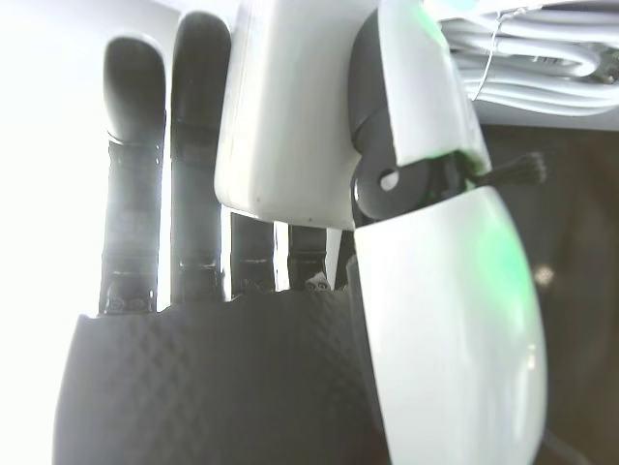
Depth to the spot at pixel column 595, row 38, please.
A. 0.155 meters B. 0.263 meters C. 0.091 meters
A

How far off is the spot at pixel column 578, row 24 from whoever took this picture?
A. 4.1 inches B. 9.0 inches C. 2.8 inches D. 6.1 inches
D

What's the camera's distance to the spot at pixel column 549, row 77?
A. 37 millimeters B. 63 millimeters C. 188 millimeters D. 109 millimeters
C

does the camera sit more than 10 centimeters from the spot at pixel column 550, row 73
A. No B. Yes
B

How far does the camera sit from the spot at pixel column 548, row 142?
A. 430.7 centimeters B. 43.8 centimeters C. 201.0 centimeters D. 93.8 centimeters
B

